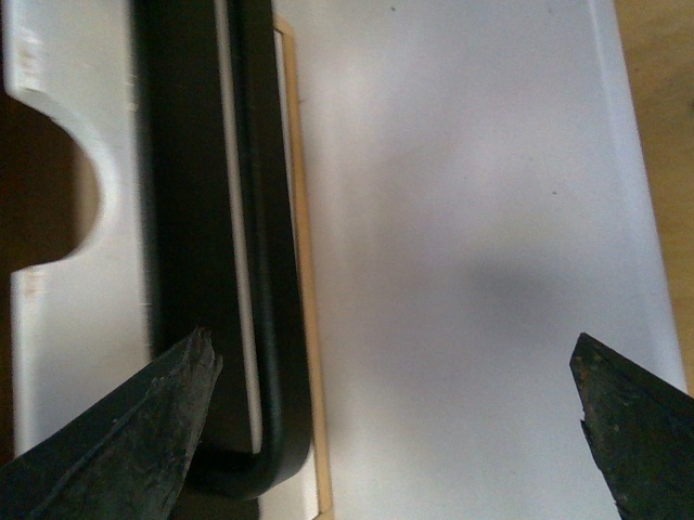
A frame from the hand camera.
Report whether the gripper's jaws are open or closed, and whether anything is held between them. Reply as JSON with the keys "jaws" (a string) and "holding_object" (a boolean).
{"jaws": "open", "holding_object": false}

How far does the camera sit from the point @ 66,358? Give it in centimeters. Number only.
10.1

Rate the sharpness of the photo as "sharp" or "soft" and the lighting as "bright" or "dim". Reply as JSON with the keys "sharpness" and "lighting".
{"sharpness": "soft", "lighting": "dim"}

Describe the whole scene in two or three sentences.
A large, plain white surface fills the middle and right of the view, with a brown wood-look surface beyond its right edge. On the left is a black, rounded-corner piece beside a thin tan strip, and further left a white panel with a curved cutout. Two dark gripper fingers reach in from the lower corners.

